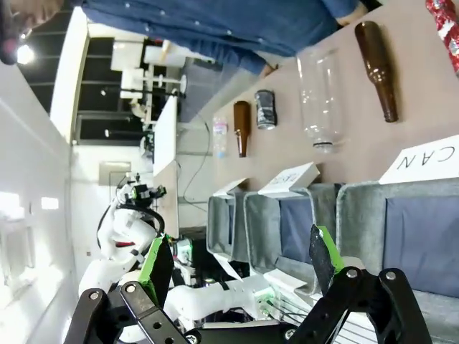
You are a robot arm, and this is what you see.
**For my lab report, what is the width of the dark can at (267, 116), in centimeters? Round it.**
It's about 5cm across.

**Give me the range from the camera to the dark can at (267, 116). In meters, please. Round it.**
It's 0.73m away.

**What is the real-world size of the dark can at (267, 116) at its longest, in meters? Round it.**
Around 0.12m long.

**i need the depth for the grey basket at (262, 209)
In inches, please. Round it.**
It's about 28in away.

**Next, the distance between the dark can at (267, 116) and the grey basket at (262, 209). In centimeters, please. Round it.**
I'd say 26cm.

